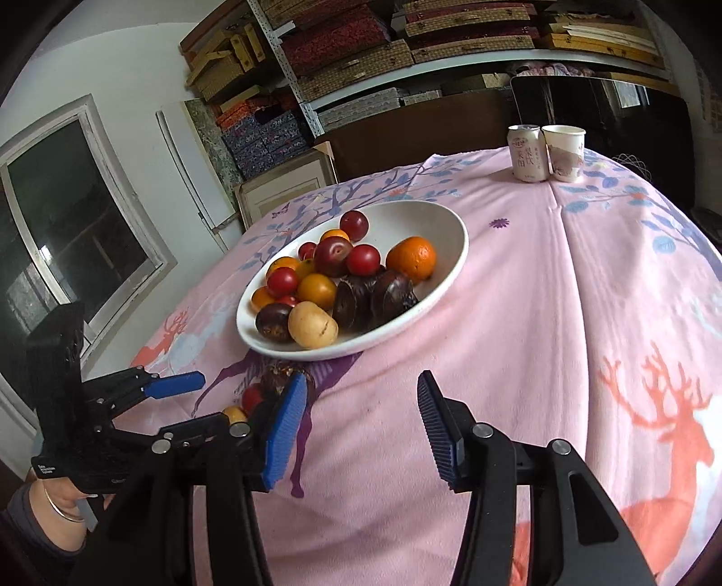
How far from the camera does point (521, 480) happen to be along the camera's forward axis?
0.06 m

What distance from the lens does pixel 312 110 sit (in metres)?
1.08

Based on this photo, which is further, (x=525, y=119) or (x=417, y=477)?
(x=525, y=119)

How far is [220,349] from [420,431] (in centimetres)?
25.9

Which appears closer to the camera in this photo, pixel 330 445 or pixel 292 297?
pixel 330 445

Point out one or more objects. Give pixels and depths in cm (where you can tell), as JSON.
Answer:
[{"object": "dark passion fruit", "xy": [278, 379]}, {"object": "paper cup", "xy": [564, 151], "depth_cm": 28.1}, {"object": "drink can", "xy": [528, 153], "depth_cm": 32.1}, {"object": "white bowl", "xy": [442, 253], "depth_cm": 25.9}, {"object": "yellow-brown fruit", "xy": [235, 413], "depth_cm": 19.4}]

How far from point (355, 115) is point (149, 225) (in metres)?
1.15

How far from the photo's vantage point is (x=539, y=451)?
6.7cm

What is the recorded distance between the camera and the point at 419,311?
0.611 feet

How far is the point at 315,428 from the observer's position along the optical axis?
0.605ft

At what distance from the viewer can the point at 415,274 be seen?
232 millimetres

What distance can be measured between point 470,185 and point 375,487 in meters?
0.44

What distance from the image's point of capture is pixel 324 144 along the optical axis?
1127 mm

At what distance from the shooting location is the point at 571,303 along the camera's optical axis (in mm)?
173

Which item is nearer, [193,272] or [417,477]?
[417,477]

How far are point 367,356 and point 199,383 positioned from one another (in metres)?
0.16

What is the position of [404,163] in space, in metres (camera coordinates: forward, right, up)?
(1.118, 0.183, 0.642)

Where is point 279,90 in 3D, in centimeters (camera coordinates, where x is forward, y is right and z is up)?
(136.1, -55.2, 143.2)
